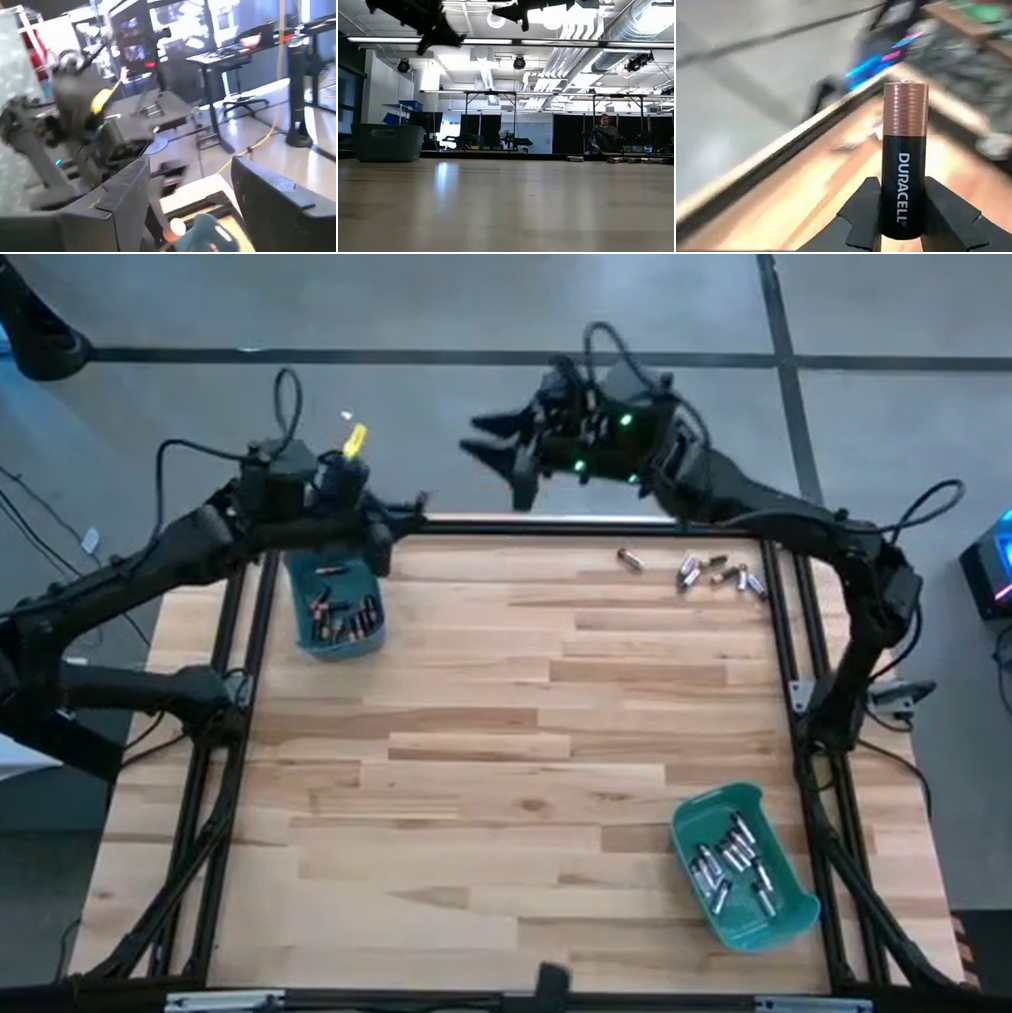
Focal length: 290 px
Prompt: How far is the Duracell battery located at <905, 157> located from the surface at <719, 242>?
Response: 355mm

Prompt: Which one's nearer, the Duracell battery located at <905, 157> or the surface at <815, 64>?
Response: the Duracell battery located at <905, 157>

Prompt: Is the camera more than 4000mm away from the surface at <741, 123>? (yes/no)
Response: no

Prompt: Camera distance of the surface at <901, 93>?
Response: 89mm

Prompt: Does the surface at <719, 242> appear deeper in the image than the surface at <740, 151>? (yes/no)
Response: no

